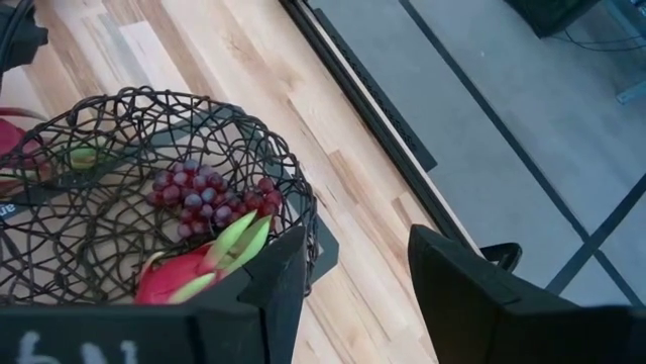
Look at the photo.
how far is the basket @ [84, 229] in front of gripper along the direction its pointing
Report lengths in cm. 25 centimetres more.
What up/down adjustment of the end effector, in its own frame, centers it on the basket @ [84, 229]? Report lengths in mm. Move 130 millimetres down.
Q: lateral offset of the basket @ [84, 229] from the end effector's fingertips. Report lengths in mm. Close to 305 millimetres to the left.
